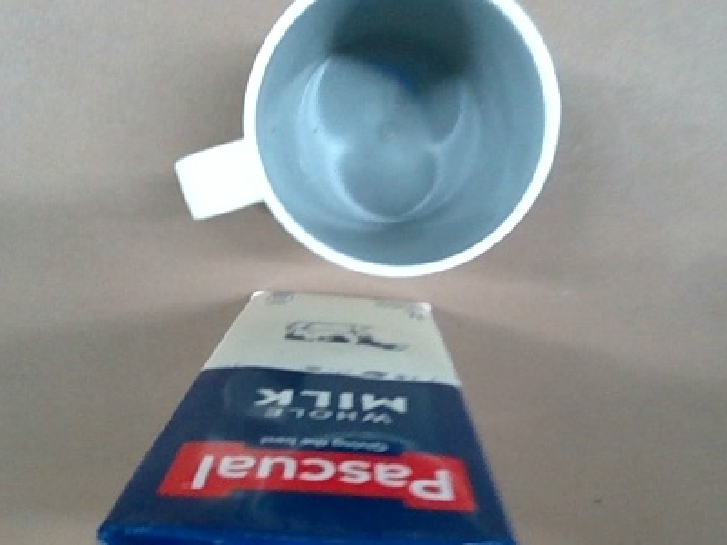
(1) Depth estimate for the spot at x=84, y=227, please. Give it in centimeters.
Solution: Approx. 29.0cm
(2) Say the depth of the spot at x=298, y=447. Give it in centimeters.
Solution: Approx. 14.3cm
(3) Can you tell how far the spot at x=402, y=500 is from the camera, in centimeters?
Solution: Approx. 12.3cm
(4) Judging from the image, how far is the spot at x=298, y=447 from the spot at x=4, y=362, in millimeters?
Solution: Approx. 210mm
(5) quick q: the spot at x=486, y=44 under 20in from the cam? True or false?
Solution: True
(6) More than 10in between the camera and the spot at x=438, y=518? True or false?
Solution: False
